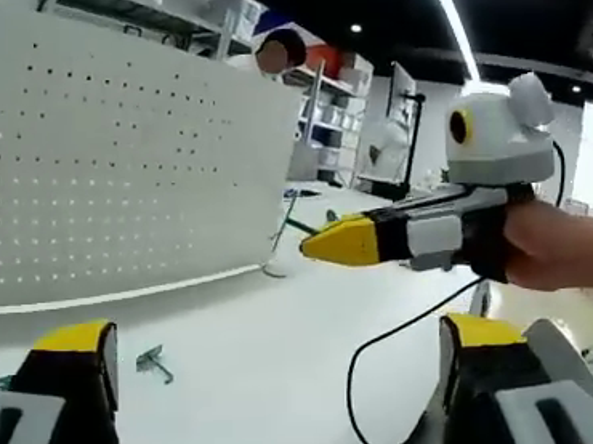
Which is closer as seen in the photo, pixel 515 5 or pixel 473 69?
pixel 515 5

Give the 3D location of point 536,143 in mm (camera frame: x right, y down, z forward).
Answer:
(157, -43, 176)

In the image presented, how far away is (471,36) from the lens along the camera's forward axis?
3684 mm

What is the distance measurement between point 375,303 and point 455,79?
225.93 inches

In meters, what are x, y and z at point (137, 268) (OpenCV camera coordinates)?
(-0.236, 0.077, 0.467)

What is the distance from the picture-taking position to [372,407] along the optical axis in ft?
1.156

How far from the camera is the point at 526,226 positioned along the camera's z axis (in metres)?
0.187

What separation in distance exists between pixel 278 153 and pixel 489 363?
1.954 feet

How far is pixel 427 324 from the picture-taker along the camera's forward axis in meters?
0.576

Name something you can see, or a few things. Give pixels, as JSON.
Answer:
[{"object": "black cable", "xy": [350, 372]}]

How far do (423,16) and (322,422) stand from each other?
183.93 inches

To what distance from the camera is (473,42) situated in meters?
3.865

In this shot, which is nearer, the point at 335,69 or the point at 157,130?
the point at 157,130

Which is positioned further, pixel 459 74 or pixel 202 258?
pixel 459 74

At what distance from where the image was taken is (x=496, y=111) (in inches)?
7.11

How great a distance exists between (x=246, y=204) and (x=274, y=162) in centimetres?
10.0

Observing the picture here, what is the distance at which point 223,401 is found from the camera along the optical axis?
1.064 feet

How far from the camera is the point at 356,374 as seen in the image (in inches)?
16.34
